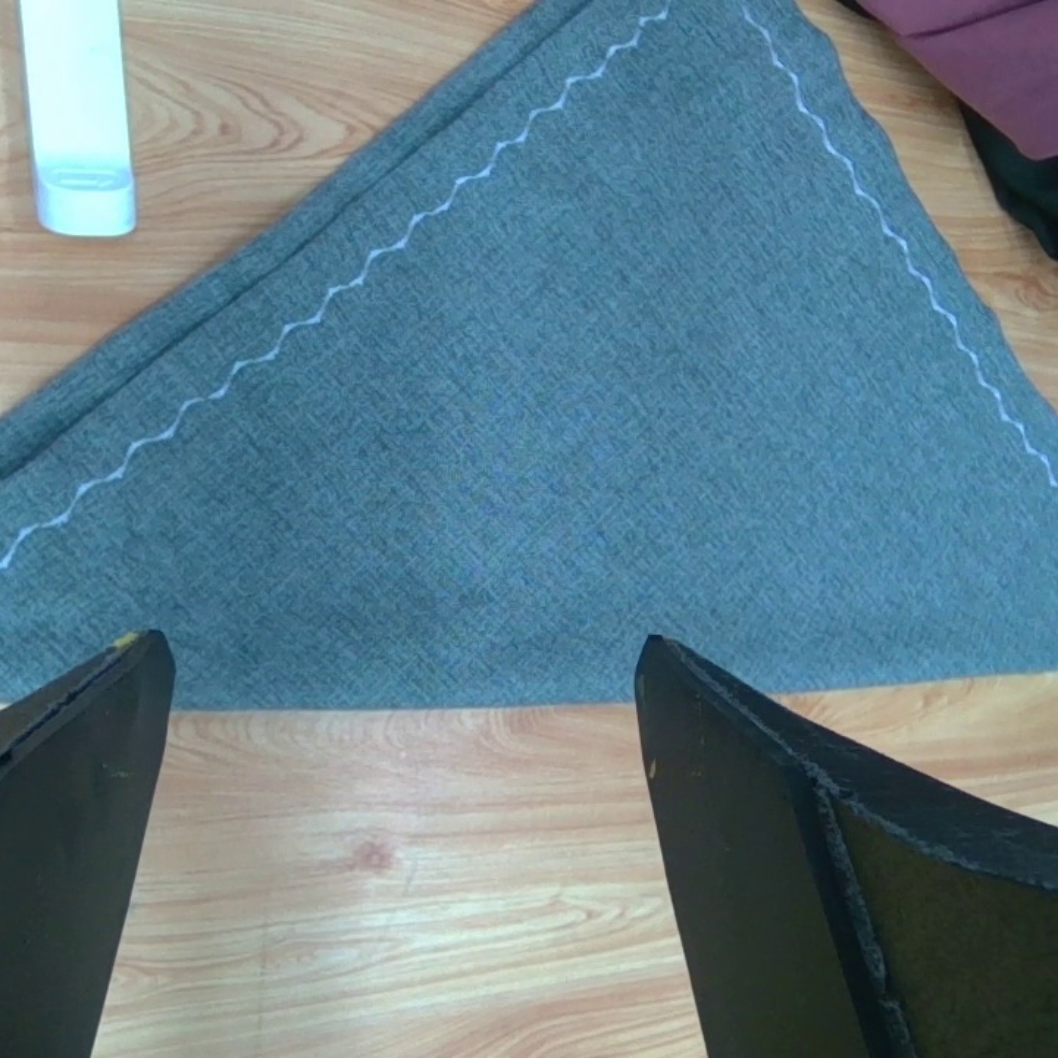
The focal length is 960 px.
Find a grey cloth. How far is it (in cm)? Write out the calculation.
Pixel: (587, 398)
Opposite edges: (427, 97), (456, 705)
Size in pixels = √((456 − 427)² + (705 − 97)²) = 609 px
Physical size ≈ 23.0 cm
Distance from the camera = focal length × physical size ÷ size in pixels = 960 × 23.0 ÷ 609 = 36.3 cm
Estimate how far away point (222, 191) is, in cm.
33.2
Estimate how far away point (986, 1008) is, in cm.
6.0
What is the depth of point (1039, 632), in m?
0.48
